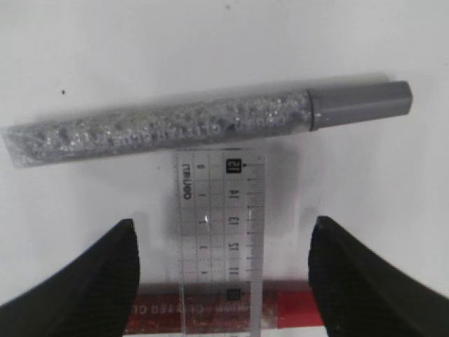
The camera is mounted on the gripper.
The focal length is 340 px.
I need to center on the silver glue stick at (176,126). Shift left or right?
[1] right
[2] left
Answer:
2
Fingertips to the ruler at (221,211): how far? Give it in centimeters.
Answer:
0.8 cm
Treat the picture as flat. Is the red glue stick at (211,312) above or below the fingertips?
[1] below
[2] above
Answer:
1
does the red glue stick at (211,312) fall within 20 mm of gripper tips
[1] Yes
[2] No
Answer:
2
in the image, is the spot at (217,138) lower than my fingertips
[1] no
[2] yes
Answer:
1
